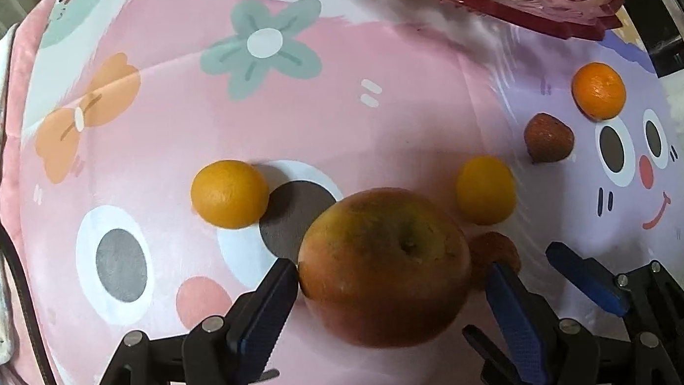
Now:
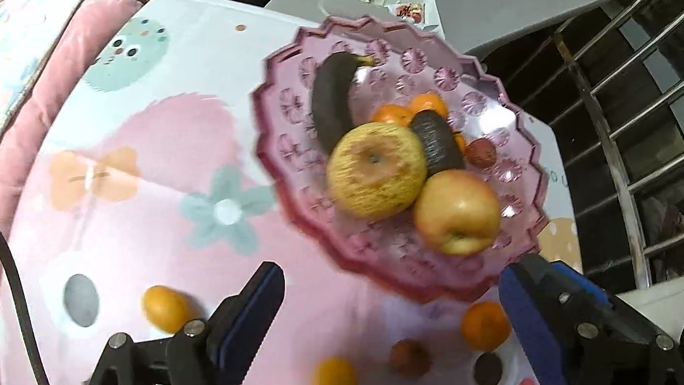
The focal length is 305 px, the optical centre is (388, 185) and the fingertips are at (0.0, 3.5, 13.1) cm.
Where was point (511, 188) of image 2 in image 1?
out of view
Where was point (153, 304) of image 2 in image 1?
[209, 192]
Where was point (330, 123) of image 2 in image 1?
out of view
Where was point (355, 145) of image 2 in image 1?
out of view
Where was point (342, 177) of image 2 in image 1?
out of view
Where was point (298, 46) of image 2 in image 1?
out of view
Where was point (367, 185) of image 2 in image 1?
out of view
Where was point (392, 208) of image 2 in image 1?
out of view
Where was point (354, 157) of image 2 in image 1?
out of view
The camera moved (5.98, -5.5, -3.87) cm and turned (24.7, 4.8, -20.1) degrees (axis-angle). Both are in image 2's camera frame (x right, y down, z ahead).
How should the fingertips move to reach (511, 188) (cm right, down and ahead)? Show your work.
Same point in image 1: out of view, so can't triangulate
Depth by eye ~ 28.5 cm
Right of the camera ~ 12.2 cm
Down from the camera ~ 0.2 cm
From the fingertips = (right, down, depth) - fingertips = (12.2, 0.2, 28.5) - (0.0, 3.5, 13.1) = (12.2, -3.3, 15.4) cm
Between the fingers? no
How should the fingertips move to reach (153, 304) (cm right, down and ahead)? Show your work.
Same point in image 1: (209, 192)
Lens distortion: too large to triangulate
Depth by eye ~ 13.7 cm
Right of the camera ~ -14.7 cm
Down from the camera ~ 7.4 cm
From the fingertips = (right, down, depth) - fingertips = (-14.7, 7.4, 13.7) - (0.0, 3.5, 13.1) = (-14.7, 3.9, 0.6) cm
Between the fingers? no
